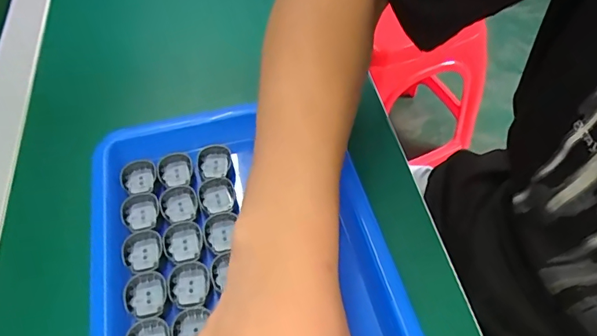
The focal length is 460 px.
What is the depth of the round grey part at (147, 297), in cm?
27.8
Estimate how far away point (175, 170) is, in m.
0.330
